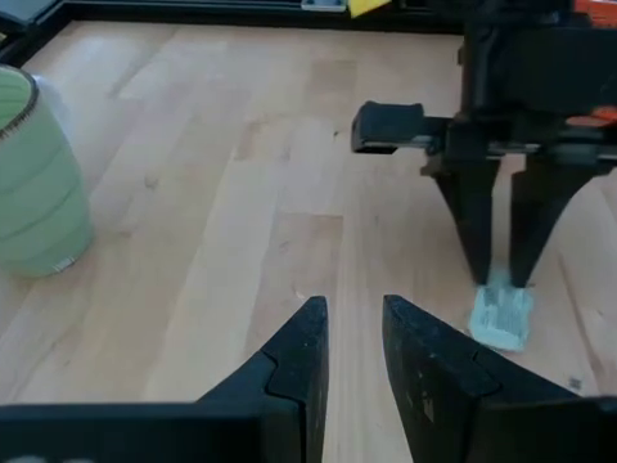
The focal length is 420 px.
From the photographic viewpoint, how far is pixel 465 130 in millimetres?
211

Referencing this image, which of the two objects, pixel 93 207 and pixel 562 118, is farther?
pixel 93 207

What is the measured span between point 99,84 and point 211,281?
0.897 feet

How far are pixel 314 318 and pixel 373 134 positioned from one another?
14.2 centimetres

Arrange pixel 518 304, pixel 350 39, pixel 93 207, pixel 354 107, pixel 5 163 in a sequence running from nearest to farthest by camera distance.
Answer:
pixel 5 163 → pixel 518 304 → pixel 93 207 → pixel 354 107 → pixel 350 39

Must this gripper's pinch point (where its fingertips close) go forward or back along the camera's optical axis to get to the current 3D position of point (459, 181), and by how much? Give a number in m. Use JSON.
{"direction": "forward", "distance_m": 0.115}

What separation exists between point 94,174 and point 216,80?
15.4cm

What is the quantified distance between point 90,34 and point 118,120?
0.188m

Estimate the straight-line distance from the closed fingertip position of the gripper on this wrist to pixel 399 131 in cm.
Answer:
12.9

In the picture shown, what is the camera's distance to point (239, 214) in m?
0.294

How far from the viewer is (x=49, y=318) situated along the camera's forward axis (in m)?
0.244

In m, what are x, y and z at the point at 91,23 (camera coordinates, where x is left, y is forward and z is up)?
(0.258, 0.496, 0.247)

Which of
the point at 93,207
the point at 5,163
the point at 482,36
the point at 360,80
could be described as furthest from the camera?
the point at 360,80

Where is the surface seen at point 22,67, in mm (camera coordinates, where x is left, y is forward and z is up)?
(296, 432, 170)

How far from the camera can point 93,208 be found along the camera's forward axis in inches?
11.86

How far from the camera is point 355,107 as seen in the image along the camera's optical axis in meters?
0.375

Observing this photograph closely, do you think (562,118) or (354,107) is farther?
(354,107)

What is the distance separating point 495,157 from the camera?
21.6 centimetres

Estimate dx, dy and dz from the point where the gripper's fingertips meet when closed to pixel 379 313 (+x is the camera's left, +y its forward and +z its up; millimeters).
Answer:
(-30, 132, -27)

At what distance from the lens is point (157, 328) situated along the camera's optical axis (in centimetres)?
23.8

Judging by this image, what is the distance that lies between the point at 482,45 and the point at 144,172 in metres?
0.249

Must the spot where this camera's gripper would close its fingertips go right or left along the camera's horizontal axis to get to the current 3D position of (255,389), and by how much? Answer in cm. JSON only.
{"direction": "left", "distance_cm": 1.9}

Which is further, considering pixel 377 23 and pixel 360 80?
pixel 377 23

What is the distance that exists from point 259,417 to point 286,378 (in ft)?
0.099

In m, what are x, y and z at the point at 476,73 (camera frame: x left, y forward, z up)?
(-0.087, 0.215, 0.082)

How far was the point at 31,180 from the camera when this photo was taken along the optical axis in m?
0.208

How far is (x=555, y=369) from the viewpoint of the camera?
21.6 centimetres
